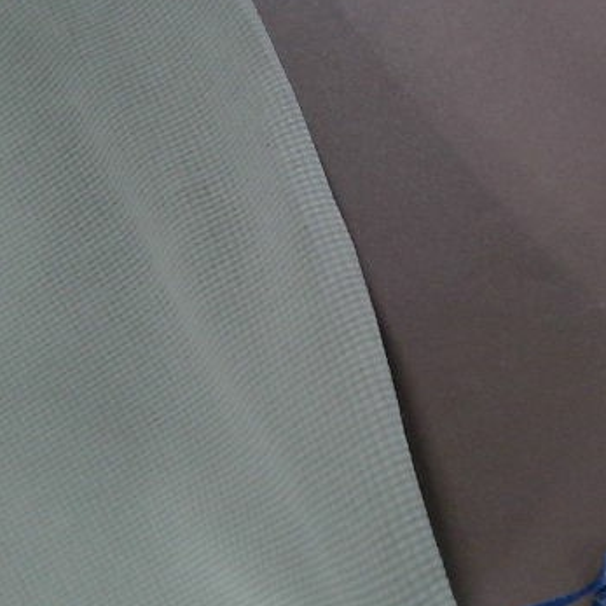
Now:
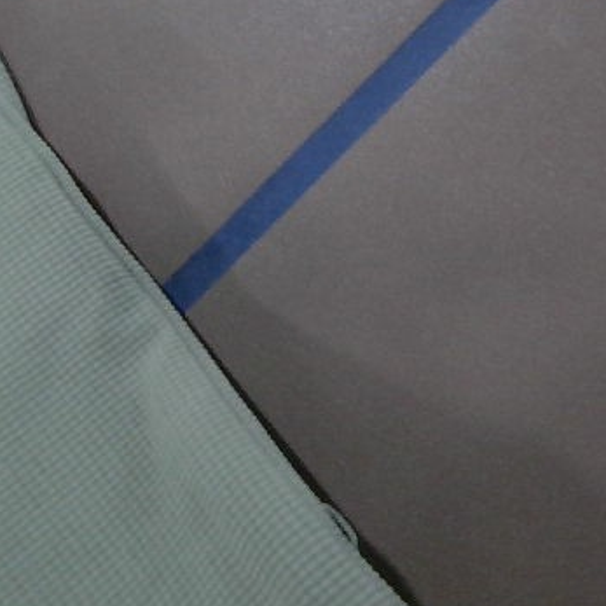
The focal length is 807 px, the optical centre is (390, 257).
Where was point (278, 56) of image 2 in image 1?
out of view
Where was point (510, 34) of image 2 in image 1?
out of view
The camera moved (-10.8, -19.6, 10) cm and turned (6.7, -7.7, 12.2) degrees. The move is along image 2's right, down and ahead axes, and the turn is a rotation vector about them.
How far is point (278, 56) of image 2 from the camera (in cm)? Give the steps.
In image 1: out of view, so can't triangulate
Depth ≈ 21.3 cm
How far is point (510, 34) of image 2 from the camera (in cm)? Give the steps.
In image 1: out of view, so can't triangulate
Depth ≈ 19.6 cm
